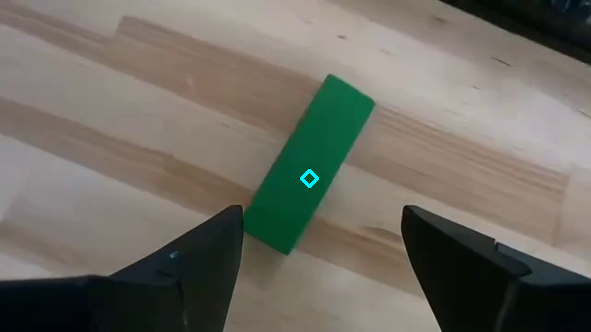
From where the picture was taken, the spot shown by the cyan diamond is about 13 centimetres away.
